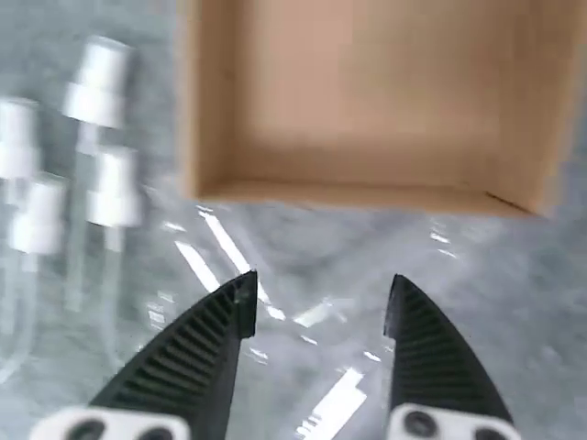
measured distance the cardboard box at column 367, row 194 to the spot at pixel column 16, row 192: 201mm
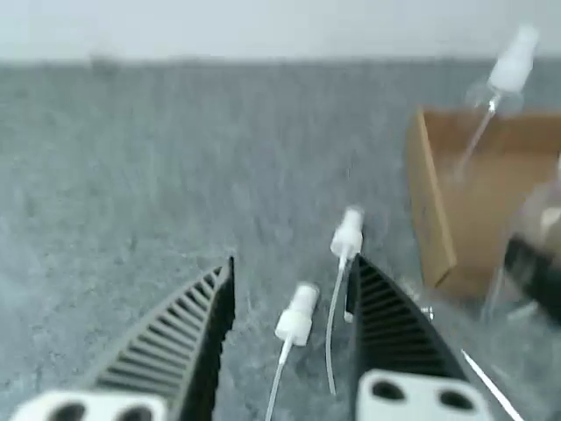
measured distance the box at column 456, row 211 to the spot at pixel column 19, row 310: 334mm
